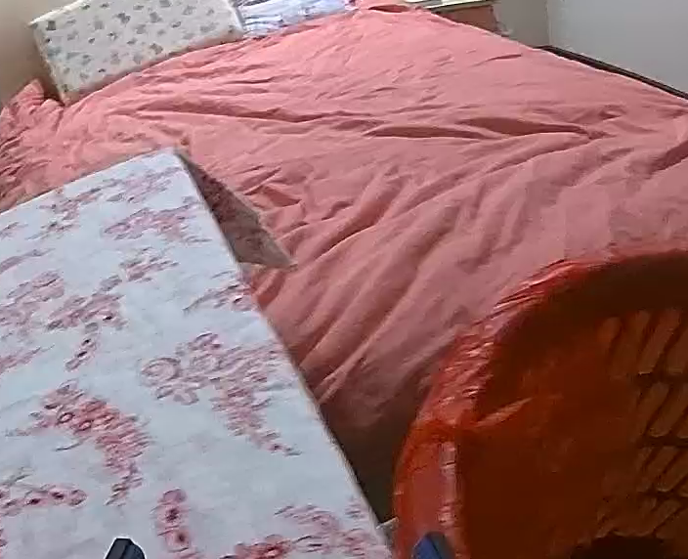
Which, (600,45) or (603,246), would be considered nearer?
(603,246)

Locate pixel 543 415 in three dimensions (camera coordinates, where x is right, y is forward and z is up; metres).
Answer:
(0.082, 0.232, -0.052)

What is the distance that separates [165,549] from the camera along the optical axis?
0.16 metres

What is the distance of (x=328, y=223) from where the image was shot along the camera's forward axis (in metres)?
0.83

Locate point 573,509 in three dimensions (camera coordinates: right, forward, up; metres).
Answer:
(0.136, 0.315, -0.127)

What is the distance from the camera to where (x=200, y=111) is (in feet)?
4.74

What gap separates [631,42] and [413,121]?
2.07 m

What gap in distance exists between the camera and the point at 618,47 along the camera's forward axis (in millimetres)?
2614

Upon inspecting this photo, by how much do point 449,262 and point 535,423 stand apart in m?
0.50

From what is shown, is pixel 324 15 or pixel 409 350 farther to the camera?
pixel 324 15

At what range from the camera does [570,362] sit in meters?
0.26

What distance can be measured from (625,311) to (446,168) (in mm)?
699

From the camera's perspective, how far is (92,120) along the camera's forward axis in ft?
5.09

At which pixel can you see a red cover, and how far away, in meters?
(479,155), 0.969 meters

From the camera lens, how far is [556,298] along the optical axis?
25.4 cm

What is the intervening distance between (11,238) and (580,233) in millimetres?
637

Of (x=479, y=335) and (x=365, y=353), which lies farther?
(x=365, y=353)

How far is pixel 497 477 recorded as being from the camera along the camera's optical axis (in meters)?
0.20
